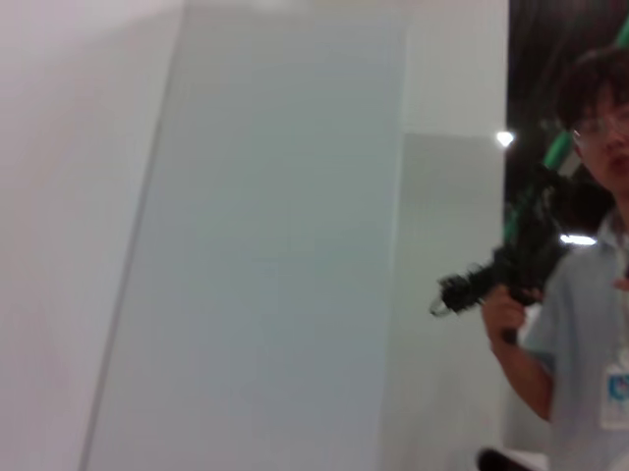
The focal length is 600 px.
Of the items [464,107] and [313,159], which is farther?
[464,107]

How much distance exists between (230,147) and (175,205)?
0.403ft

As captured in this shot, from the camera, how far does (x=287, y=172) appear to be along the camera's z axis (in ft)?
2.986

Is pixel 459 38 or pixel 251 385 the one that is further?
pixel 459 38

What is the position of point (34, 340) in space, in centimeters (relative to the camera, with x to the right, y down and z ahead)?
(-30.2, 11.4, 67.0)

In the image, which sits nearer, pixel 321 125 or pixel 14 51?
pixel 14 51

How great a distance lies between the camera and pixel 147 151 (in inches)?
35.58

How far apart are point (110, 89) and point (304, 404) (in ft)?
1.613

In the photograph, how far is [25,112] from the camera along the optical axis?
0.614 m

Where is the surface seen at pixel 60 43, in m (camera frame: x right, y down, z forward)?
(-0.271, -0.214, 0.664)

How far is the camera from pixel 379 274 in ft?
2.854

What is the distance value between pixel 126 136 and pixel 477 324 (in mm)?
1149

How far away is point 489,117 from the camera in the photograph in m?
1.851

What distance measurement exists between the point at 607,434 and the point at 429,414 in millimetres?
678

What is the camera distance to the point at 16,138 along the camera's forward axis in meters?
0.605

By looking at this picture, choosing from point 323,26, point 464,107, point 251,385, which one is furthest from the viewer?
point 464,107

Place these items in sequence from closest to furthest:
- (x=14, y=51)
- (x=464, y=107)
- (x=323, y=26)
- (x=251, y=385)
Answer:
(x=14, y=51) < (x=251, y=385) < (x=323, y=26) < (x=464, y=107)

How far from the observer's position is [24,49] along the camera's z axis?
60.5 cm

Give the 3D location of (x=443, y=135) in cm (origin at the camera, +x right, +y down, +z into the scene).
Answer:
(41.2, -31.2, 182.4)

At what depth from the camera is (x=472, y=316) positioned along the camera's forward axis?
5.428 feet

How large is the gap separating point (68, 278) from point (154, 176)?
0.237 metres

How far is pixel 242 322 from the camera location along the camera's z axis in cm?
85.1

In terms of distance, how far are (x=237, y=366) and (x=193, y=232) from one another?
0.208 m
